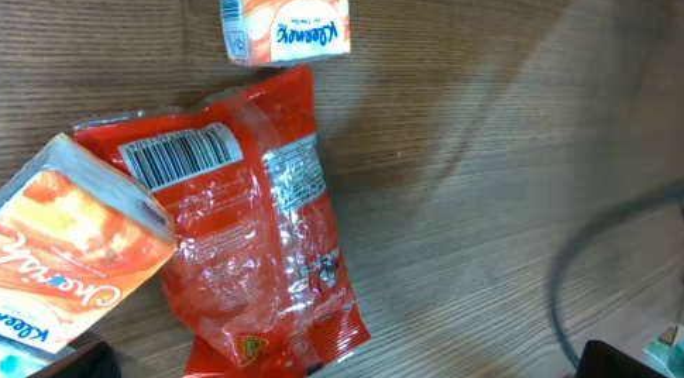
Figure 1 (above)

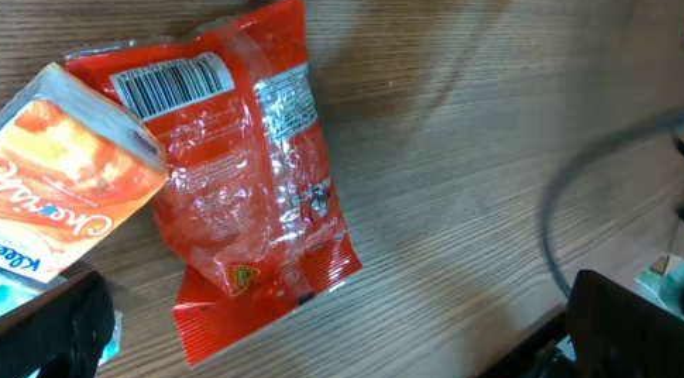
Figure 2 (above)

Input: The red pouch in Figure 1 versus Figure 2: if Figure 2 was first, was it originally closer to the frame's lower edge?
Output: No
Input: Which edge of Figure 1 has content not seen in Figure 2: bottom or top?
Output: Top
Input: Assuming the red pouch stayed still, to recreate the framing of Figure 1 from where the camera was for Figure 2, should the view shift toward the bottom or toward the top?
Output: Toward the top
